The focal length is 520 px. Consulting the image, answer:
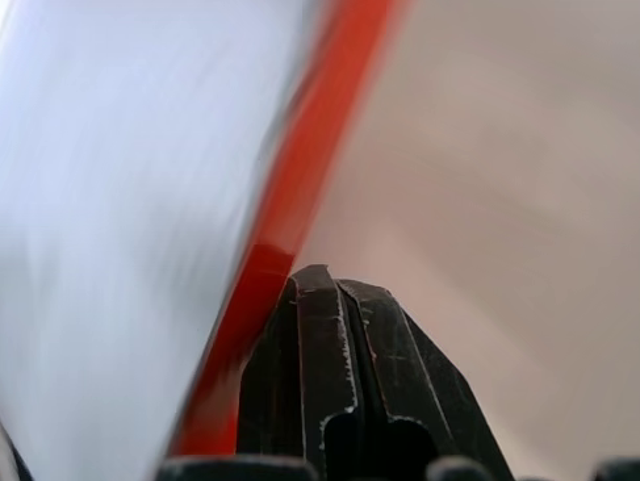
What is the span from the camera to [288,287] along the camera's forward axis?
0.253 ft

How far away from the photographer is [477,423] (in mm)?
62

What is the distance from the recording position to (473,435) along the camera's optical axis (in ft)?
0.20

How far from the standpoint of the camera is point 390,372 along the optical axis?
66 millimetres

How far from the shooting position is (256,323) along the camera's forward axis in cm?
7.7

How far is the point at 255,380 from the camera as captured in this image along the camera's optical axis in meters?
0.06

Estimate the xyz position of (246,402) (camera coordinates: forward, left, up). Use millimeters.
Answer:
(62, 9, -20)

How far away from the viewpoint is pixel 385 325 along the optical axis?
0.07m

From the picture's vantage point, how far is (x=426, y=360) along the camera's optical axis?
0.07 metres

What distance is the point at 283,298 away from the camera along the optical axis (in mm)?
76
